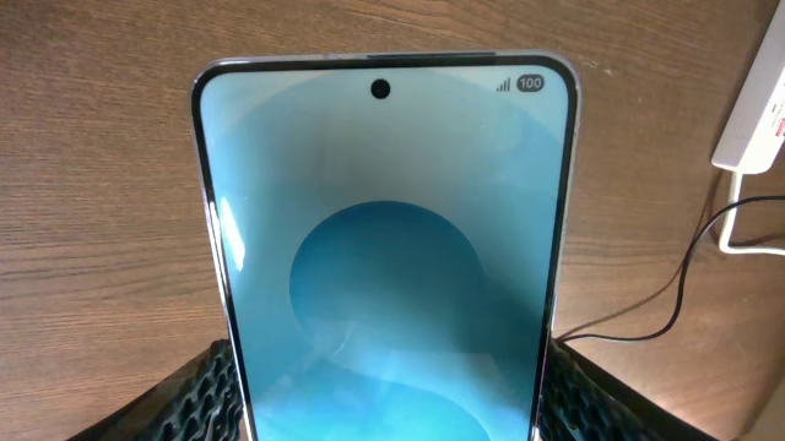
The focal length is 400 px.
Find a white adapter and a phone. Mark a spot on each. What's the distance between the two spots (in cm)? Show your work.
White adapter: at (753, 135), depth ~ 35.6 cm
Phone: at (385, 158), depth ~ 7.6 cm
Gap in the image plane ~ 33.3 cm
Depth gap = 35.6 - 7.6 = 28.0 cm
Straight-line distance = sqrt(gap in the image plane**2 + depth gap**2) = sqrt(33.3**2 + 28.0**2) = 43.5 cm
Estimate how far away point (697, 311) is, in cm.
48.5
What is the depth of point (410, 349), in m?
0.088
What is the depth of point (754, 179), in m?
0.424
